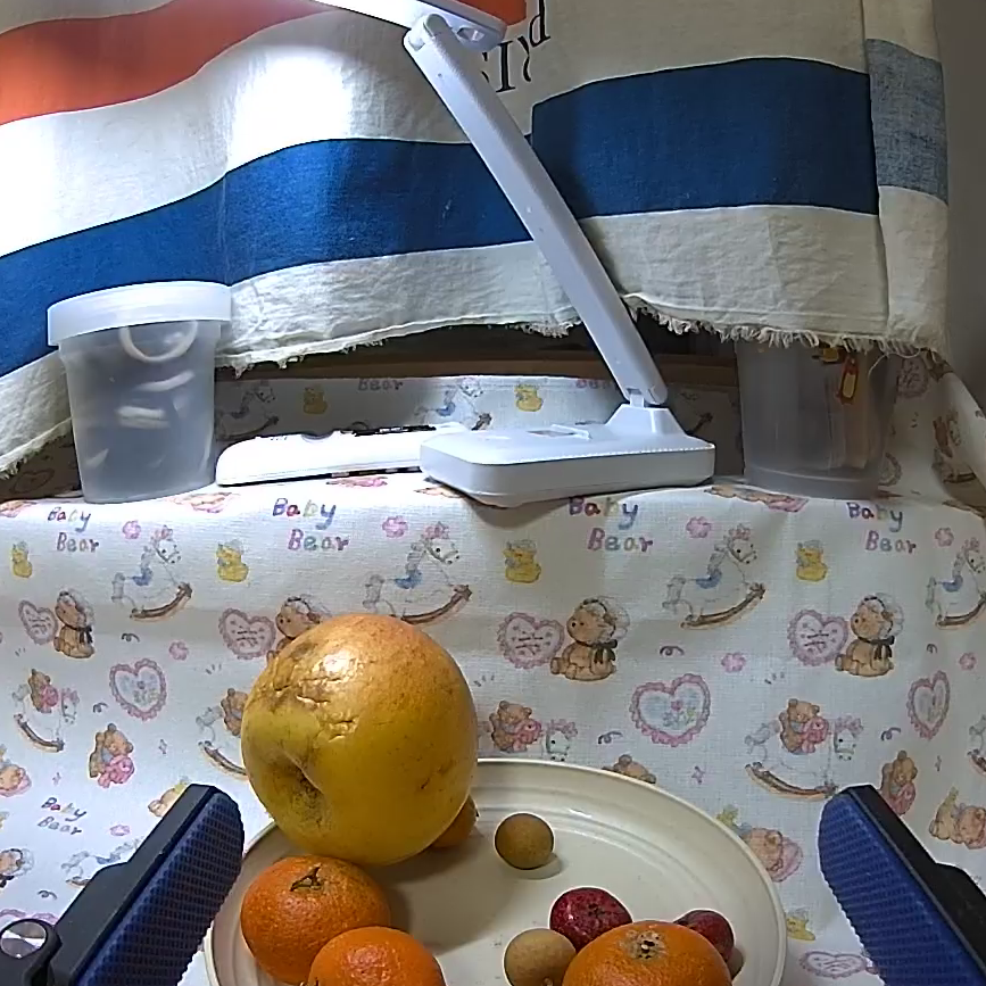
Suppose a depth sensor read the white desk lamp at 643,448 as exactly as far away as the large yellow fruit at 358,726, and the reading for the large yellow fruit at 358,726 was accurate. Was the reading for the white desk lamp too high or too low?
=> too low
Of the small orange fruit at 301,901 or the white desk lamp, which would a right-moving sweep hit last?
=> the white desk lamp
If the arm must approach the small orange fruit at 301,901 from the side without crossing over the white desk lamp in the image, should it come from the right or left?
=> left
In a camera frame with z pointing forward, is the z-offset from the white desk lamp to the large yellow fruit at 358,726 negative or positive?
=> negative
